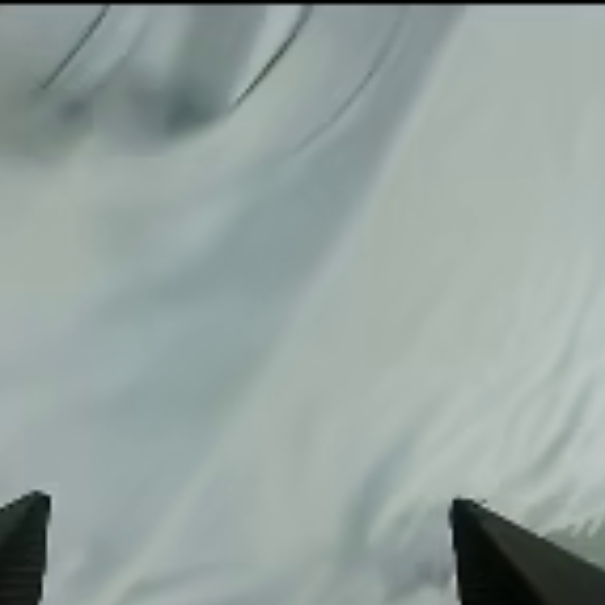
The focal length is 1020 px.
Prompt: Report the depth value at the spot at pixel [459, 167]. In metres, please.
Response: About 0.342 m

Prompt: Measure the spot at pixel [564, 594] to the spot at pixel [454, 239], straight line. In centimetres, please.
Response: About 27.0 cm

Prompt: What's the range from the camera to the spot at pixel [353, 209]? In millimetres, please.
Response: About 314 mm

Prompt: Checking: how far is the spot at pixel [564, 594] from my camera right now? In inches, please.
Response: About 3.6 in

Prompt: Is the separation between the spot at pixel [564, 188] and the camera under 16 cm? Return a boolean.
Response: False

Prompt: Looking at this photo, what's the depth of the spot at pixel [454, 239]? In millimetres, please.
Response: About 354 mm

